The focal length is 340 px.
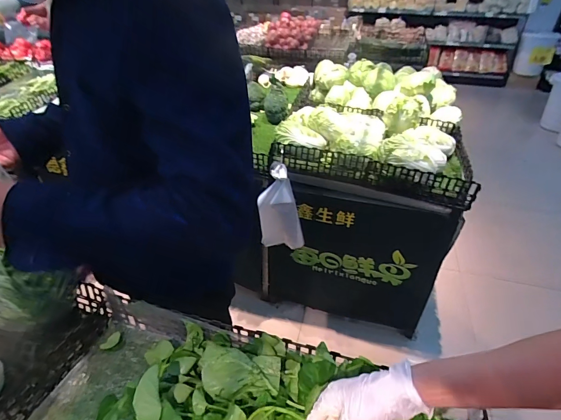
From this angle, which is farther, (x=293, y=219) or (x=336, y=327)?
(x=336, y=327)

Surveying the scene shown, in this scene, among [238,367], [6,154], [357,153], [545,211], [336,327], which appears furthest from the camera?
[545,211]

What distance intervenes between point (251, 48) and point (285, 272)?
1.669m

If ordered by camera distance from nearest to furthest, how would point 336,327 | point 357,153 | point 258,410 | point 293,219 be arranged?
point 258,410 < point 357,153 < point 293,219 < point 336,327

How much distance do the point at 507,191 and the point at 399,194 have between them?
5.000 feet

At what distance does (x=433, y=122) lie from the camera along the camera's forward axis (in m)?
1.340

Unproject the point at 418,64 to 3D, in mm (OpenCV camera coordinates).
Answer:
(1012, -1064, 2487)

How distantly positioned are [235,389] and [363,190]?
838 millimetres

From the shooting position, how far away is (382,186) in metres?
1.149

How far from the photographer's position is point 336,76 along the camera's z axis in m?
1.432

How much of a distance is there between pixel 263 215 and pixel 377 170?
459 mm

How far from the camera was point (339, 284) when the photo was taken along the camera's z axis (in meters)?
1.483

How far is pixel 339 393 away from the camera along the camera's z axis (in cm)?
38.1

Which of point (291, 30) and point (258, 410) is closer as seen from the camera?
point (258, 410)

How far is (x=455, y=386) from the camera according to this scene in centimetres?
35.7

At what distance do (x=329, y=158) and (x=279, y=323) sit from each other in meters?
0.845

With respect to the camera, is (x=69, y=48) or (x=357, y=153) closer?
(x=69, y=48)

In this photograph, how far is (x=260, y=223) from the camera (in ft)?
4.439

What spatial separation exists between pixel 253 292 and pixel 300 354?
1087 mm

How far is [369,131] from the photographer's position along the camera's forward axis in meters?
1.266

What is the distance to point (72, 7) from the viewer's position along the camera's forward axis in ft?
1.447

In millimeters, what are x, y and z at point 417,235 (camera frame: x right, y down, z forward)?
(497, 93, 1232)

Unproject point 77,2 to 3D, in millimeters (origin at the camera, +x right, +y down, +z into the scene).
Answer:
(-259, -265, 434)
